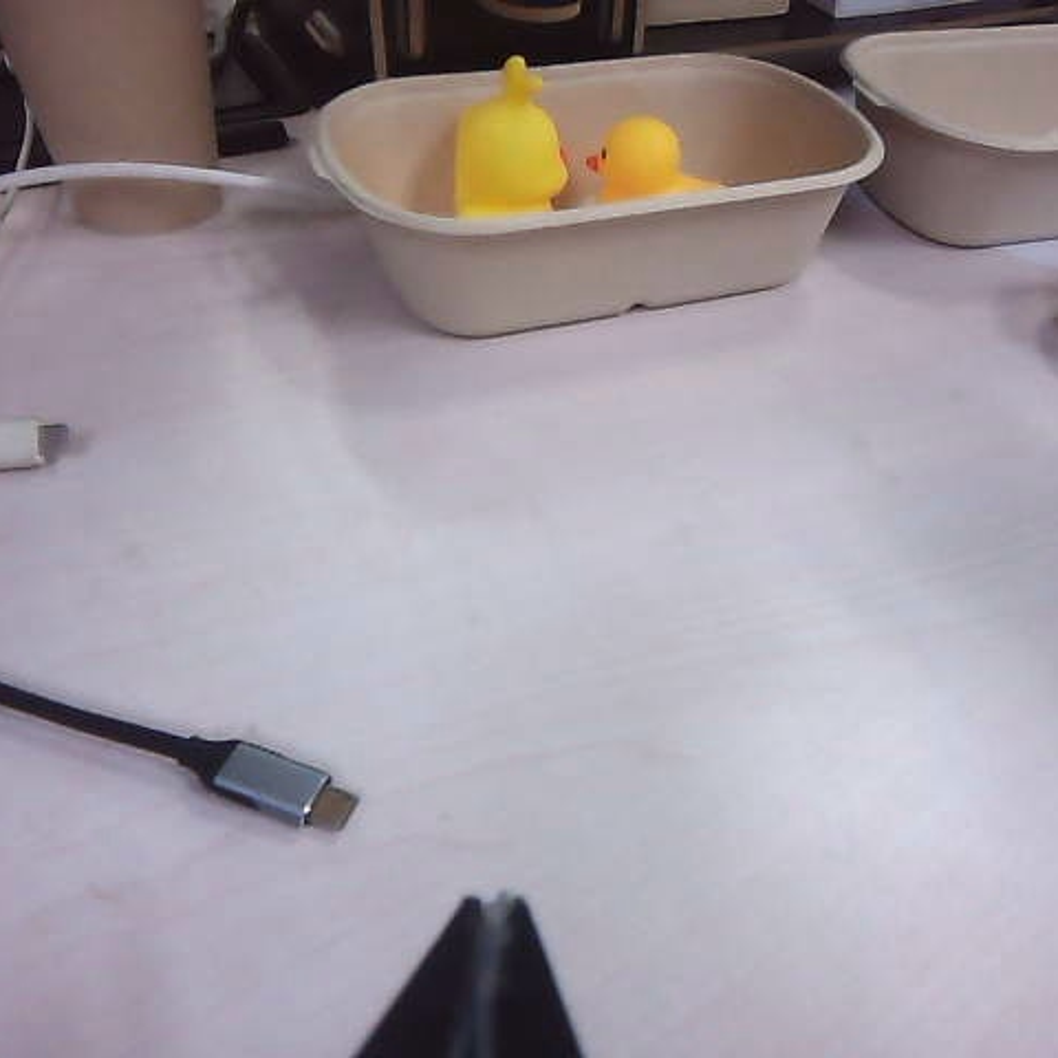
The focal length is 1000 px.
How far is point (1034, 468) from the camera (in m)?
0.30
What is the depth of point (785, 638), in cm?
24.3
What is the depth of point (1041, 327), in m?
0.35
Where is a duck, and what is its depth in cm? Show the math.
Location: (512, 166)
Opposite edges: (457, 136), (558, 136)
Size in pixels = 558 - 457 = 101 px
Actual size ≈ 3.5 cm
Depth = focal length × actual size / size in pixels = 1000 × 3.5 / 101 = 34.7 cm
